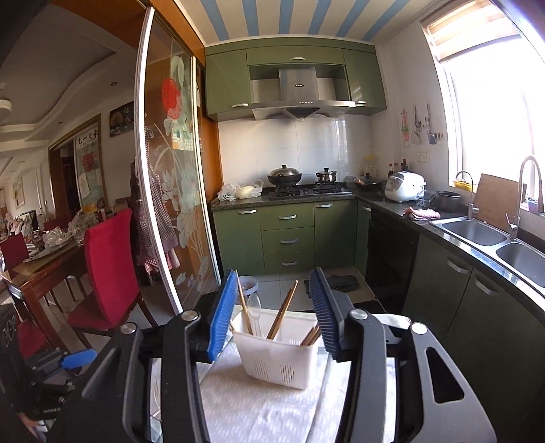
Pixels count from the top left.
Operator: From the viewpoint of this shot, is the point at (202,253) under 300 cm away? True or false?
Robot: true
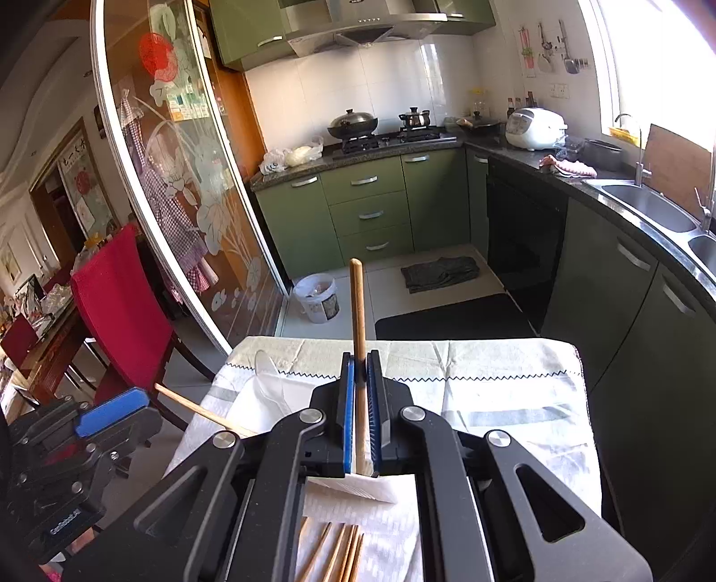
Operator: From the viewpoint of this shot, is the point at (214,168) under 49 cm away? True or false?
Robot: false
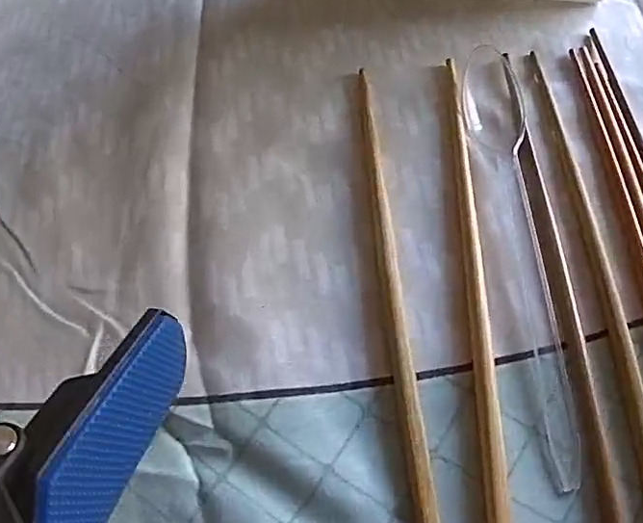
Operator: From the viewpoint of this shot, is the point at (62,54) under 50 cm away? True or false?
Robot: true
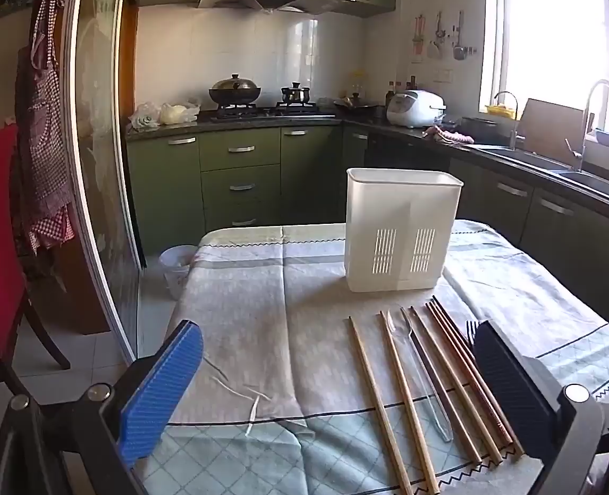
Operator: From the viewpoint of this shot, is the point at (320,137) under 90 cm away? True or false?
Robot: false
